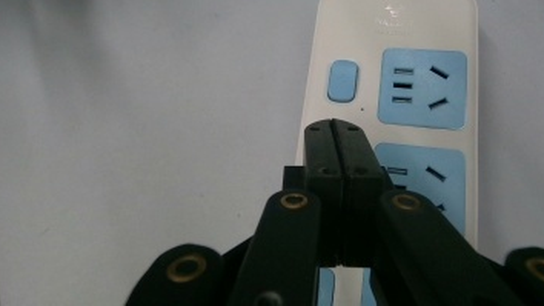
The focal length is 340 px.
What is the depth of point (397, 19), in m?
0.147
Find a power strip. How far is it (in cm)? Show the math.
Pixel: (392, 76)
Edges: (303, 115), (477, 115)
Size in pixels = 477 − 303 = 174 px
True size ≈ 6.9 cm
Depth = focal length × true size ÷ size in pixels = 340 × 6.9 ÷ 174 = 13.5 cm
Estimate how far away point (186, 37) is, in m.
0.199
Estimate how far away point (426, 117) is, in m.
0.133
